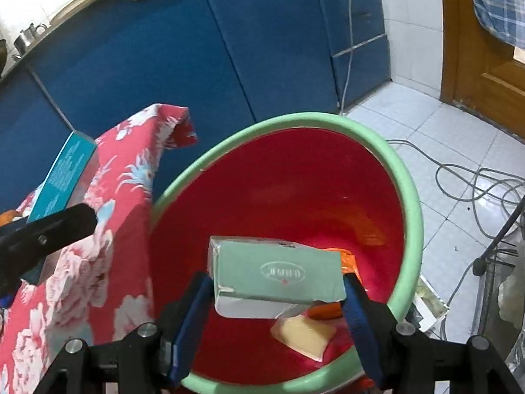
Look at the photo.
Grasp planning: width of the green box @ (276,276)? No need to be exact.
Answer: About 34 mm.
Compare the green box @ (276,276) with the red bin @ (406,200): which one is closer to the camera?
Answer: The green box.
